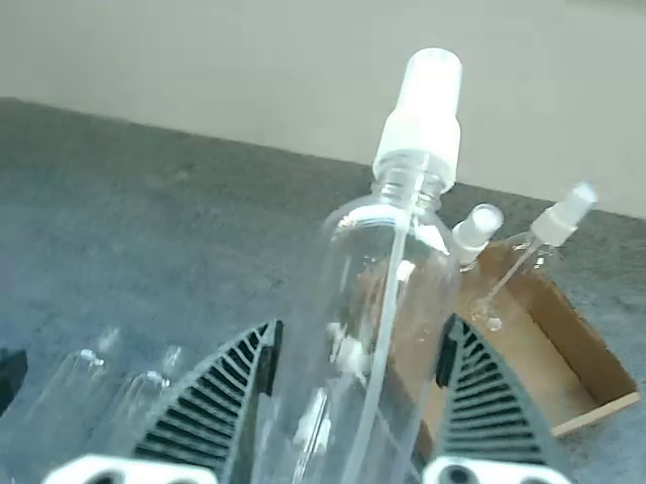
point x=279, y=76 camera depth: 18 inches.
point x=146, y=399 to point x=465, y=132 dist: 14 inches.
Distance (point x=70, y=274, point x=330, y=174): 10 inches.
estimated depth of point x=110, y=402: 12 inches.
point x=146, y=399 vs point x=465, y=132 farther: Point x=465, y=132.
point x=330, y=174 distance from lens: 19 inches.
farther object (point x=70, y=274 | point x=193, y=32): Point x=193, y=32.
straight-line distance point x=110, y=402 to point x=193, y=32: 13 inches.
